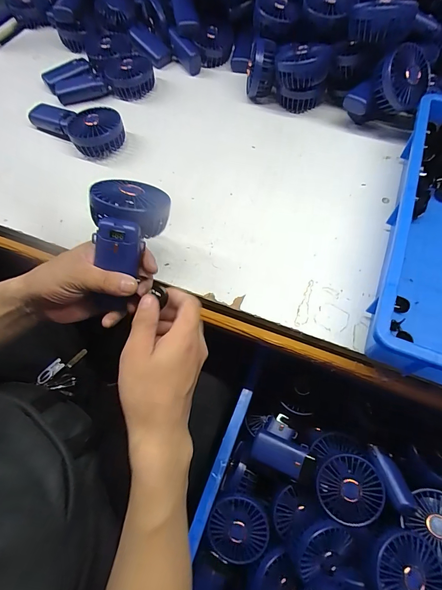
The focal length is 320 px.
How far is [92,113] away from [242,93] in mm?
313

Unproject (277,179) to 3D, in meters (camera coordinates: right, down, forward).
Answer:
(0.091, -0.186, 0.524)

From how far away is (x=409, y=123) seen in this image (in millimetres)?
589

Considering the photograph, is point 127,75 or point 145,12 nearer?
point 127,75

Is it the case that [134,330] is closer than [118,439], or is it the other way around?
[134,330]

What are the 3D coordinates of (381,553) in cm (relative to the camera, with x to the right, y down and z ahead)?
(18.8, 30.2, 37.9)

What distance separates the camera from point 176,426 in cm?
26.7

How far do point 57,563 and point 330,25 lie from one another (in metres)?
0.769

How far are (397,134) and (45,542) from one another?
0.743 meters

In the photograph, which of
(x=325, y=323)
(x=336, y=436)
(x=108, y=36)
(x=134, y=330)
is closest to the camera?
(x=134, y=330)

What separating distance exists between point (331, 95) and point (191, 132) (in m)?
0.274

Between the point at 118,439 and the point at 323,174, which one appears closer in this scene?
the point at 118,439

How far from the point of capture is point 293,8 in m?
0.557

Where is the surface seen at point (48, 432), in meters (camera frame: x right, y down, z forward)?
(-0.202, 0.161, 0.379)

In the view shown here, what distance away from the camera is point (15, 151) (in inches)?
35.45

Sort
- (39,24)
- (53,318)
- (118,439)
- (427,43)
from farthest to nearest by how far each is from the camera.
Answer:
(39,24) → (427,43) → (118,439) → (53,318)

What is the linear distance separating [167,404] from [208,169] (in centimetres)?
41.1

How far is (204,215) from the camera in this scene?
0.488m

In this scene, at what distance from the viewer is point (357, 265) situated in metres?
0.441

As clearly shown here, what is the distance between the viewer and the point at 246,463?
1.681 feet

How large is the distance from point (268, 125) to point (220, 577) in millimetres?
736

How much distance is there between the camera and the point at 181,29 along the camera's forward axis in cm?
64.7

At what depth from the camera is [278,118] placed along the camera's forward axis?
24.02 inches
